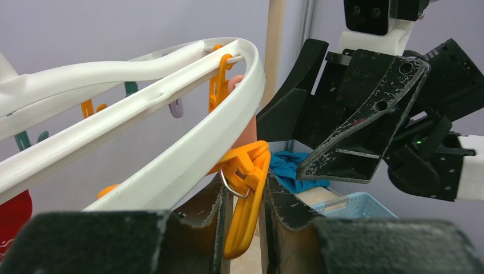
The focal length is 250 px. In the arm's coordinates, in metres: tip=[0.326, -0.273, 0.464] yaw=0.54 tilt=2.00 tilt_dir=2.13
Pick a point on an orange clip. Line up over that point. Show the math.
Orange clip: at (246, 160)
Spot straight below the gripper: (246, 169)
Error right in the picture ≈ -0.002 m
Error up in the picture ≈ -0.028 m, after correcting for the viewing angle (in raw pixels, the point is above the landing spot)
Picture right, in the arm's axes = (cos(yaw), sin(yaw)) = (cos(0.54), sin(0.54)) = (0.858, 0.514)
Picture up, in the arm's axes = (-sin(yaw), cos(yaw)) = (-0.514, 0.858)
Move = error right × picture right + error up × picture up = -0.002 × (0.858, 0.514) + (-0.028) × (-0.514, 0.858) = (0.013, -0.025) m
Target = tip + move = (0.326, -0.273) + (0.013, -0.025) = (0.339, -0.298) m
Length of the move = √(0.013² + (-0.025)²) = 0.028 m
Already lined up (within 0.02 m)? 0.028 ≥ 0.02, so no
